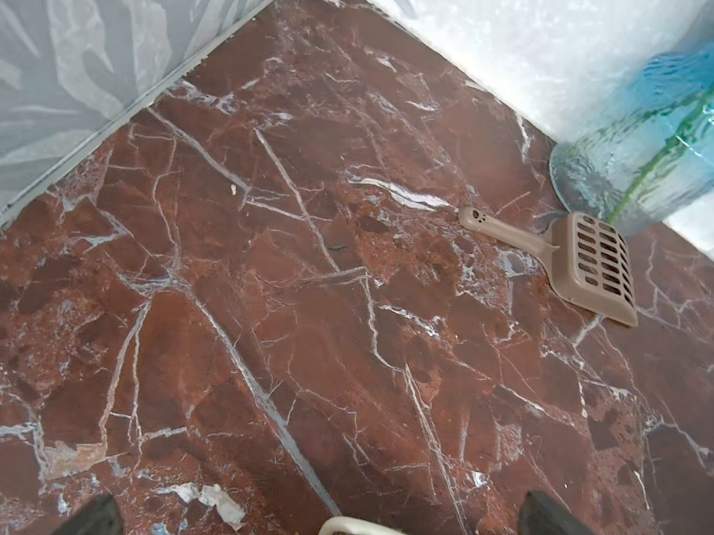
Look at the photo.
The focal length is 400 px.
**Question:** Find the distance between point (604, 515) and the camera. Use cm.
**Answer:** 32

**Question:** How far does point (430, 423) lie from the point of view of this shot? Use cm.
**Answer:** 30

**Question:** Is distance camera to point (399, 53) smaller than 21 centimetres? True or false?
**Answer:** False

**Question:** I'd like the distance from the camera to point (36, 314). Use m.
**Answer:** 0.23

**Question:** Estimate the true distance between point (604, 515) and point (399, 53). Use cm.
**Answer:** 44

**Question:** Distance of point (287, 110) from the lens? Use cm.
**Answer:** 37

